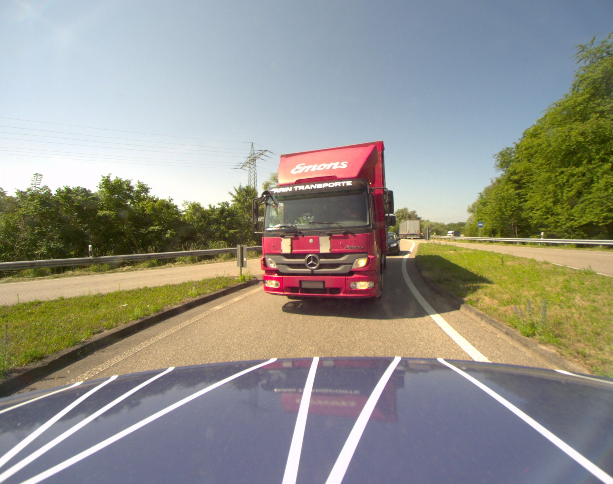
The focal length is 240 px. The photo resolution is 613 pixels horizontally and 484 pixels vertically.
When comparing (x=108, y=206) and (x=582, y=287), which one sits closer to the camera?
(x=582, y=287)

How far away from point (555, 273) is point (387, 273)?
5080 mm

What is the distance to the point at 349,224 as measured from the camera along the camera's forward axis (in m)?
4.35

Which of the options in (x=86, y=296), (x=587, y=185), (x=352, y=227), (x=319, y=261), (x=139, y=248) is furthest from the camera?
(x=587, y=185)

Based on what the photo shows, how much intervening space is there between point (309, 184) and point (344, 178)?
2.28 ft

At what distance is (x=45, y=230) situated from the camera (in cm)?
1716

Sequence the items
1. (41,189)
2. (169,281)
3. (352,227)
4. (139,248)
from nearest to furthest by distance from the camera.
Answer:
1. (352,227)
2. (169,281)
3. (41,189)
4. (139,248)

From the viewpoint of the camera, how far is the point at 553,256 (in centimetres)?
1261

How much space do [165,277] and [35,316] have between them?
17.1 feet

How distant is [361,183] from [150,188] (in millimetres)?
18068

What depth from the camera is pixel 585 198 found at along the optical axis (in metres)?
19.4

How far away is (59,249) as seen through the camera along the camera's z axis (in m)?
15.4

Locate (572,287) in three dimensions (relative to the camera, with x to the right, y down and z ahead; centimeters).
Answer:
(641, 110, 556)

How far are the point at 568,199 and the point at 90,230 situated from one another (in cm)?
4067

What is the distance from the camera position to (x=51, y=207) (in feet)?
49.6

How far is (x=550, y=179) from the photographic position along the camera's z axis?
75.0 feet

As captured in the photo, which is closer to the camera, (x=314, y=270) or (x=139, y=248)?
(x=314, y=270)

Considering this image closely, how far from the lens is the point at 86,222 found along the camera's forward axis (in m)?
16.5

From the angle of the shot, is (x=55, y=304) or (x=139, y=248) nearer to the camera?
(x=55, y=304)

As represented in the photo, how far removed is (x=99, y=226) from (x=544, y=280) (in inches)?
1000

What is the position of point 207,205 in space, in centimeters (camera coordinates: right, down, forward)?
(-993, -369, 2494)

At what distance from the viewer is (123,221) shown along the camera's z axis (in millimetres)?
17371

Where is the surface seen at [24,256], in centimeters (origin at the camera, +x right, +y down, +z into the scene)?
(-1725, 88, 1563)
